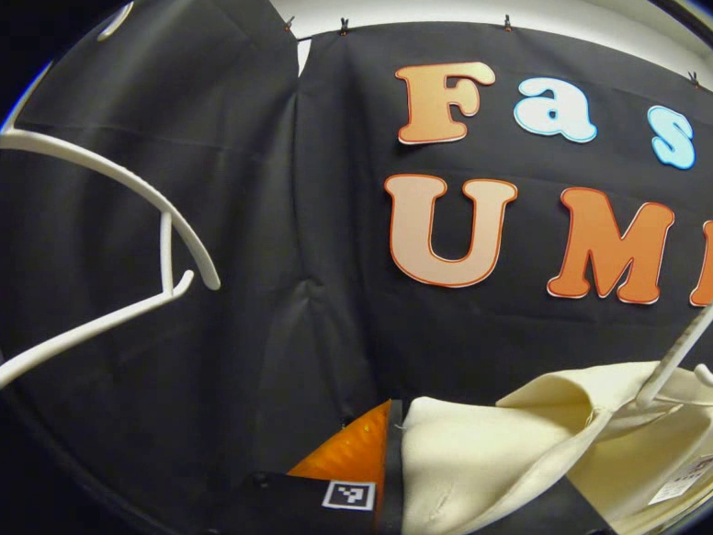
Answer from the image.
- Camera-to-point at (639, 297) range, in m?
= 0.524
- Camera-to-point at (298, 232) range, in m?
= 0.883
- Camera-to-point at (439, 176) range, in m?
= 0.730
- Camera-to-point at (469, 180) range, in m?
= 0.696
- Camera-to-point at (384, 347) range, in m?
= 0.924
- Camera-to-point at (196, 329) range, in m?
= 0.557
